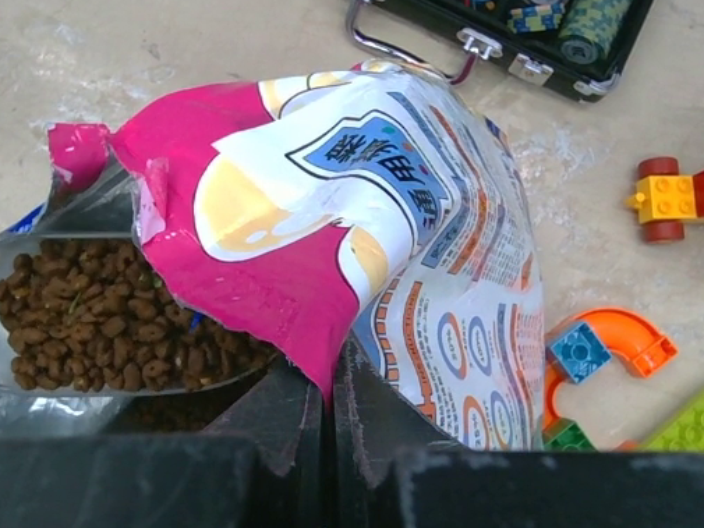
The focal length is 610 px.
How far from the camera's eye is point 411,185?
0.451 ft

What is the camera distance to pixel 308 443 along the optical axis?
0.264 feet

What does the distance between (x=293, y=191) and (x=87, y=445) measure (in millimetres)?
98

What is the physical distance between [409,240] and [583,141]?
38.9cm

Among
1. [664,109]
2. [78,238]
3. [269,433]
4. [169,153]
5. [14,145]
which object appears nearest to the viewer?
[269,433]

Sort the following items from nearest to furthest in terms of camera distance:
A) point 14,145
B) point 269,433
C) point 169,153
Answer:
1. point 269,433
2. point 169,153
3. point 14,145

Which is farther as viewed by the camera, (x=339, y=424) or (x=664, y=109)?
(x=664, y=109)

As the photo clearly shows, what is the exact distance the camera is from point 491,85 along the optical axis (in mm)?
473

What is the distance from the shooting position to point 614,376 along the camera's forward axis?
44.9 cm

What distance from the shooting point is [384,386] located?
104 millimetres

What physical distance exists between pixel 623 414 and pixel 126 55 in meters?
0.460

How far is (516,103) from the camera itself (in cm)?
47.2

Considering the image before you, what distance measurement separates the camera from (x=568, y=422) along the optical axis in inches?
16.26

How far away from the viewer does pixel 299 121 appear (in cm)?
13.7

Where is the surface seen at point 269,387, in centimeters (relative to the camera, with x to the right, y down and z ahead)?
(-1.4, 2.1, 10.1)

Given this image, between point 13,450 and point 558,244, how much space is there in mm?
462

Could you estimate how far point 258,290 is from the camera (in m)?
0.117

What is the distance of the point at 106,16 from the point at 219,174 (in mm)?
410

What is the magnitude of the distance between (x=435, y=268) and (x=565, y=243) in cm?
32.5

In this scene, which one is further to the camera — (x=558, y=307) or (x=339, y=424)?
(x=558, y=307)

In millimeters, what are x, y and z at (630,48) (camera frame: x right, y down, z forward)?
(204, -158, 446)

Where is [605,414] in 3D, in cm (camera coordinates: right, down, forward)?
(18.5, 11.0, 44.6)

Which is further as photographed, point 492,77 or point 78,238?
point 492,77
